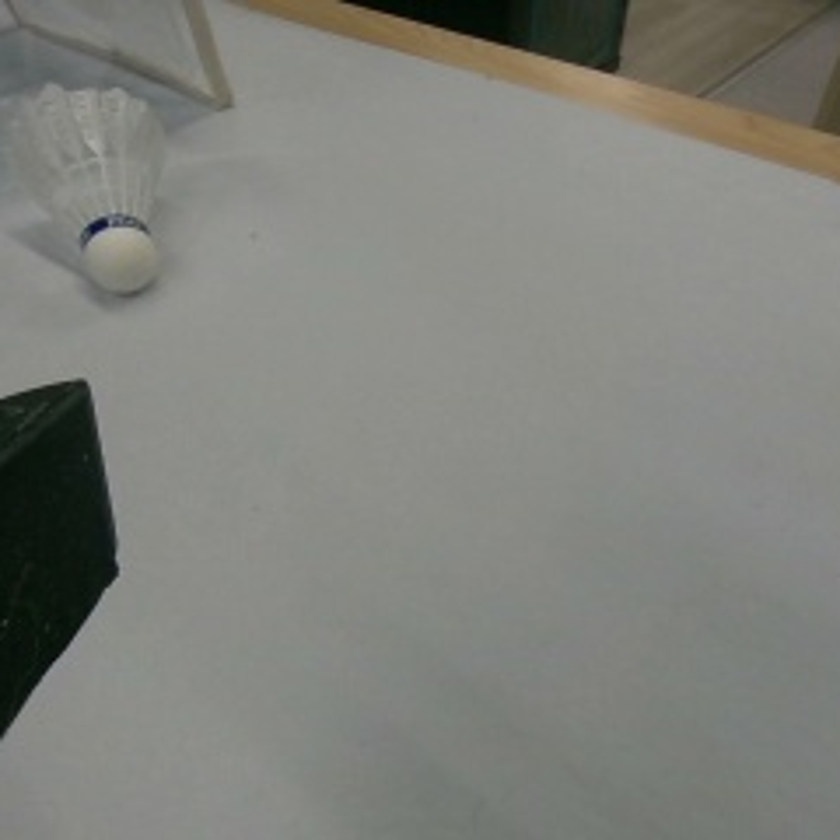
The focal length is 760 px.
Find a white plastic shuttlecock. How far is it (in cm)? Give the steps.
Position in the image: (89, 131)
Edge pixels: (27, 187), (153, 191)
Size in pixels = √((153 - 27)² + (191 - 187)²) = 126 px
Real size ≈ 4.9 cm
Distance = focal length · real size / size in pixels = 760 · 4.9 / 126 = 29.6 cm
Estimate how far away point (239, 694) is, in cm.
18.3
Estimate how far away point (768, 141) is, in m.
0.43
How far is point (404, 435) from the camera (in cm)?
24.4
